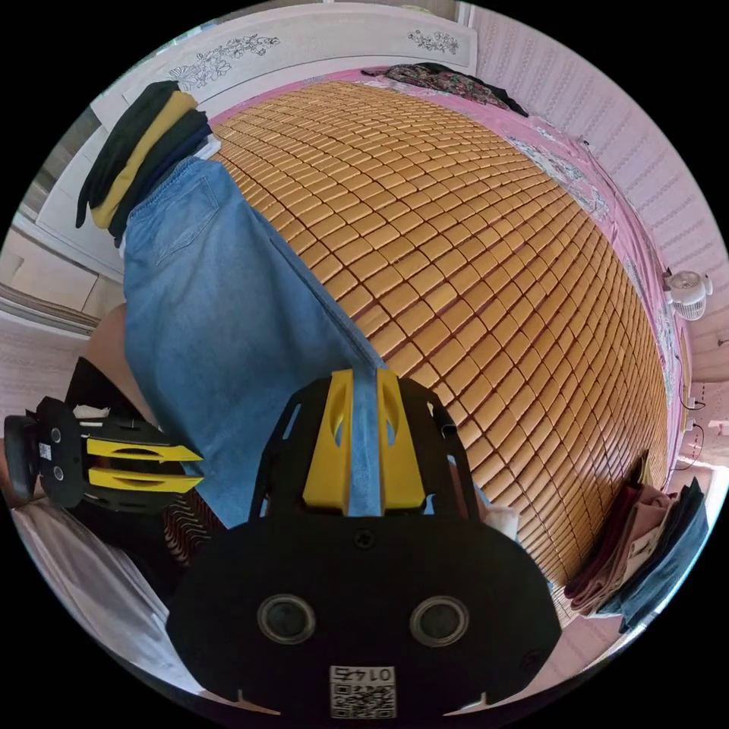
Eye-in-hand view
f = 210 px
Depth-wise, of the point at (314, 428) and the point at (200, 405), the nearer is the point at (314, 428).
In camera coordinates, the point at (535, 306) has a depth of 0.193 m.
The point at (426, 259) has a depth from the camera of 0.196 m.
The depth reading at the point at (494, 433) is 0.177 m.
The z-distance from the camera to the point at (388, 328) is 0.187 m.
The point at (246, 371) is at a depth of 0.179 m.
